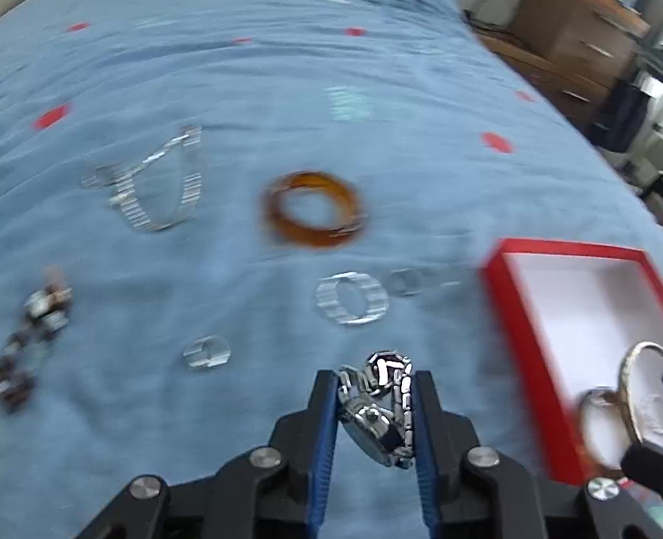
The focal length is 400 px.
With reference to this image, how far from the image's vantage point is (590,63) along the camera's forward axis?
1.362 meters

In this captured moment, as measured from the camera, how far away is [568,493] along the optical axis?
63mm

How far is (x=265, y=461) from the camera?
79 mm

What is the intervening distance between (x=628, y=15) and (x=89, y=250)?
6.713 feet

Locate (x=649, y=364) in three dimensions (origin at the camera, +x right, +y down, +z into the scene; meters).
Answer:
(0.298, 0.090, 0.280)

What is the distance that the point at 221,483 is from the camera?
2.82 inches

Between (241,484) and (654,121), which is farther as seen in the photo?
(654,121)

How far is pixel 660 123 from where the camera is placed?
1.333 metres

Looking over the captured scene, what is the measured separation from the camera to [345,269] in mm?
282

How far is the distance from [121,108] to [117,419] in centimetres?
32.0

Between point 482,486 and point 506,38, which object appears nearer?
point 482,486

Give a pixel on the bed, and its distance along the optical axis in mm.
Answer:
(251,87), 432 mm

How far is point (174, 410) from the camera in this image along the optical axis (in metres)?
0.202

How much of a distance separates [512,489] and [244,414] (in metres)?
0.173

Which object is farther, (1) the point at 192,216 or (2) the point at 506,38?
(2) the point at 506,38

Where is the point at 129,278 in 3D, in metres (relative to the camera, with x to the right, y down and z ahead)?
(-0.136, 0.005, 0.243)

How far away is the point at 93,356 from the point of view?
20.8 centimetres

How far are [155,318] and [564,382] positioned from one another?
29.2cm
